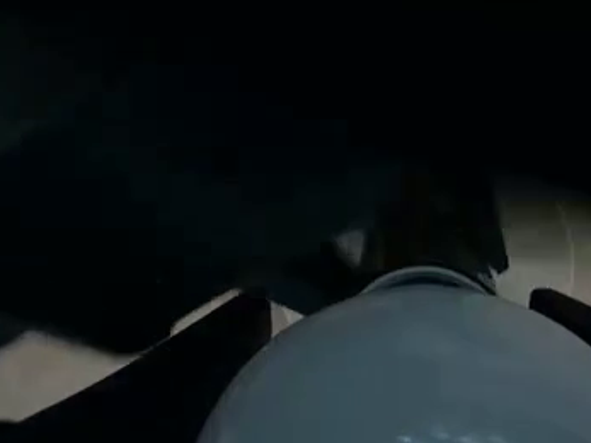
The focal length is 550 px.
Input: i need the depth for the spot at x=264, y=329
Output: 3.8 in
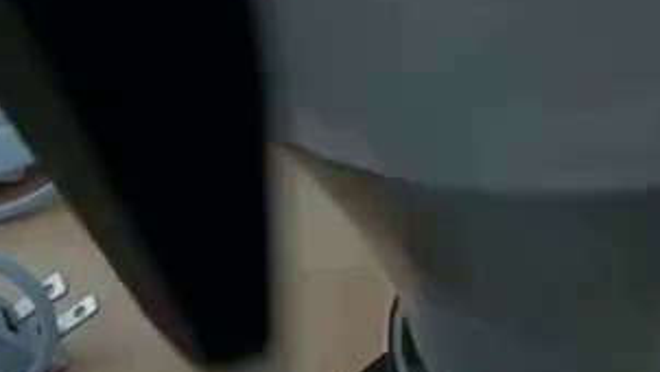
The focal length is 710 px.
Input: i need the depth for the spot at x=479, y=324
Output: 2.5 in
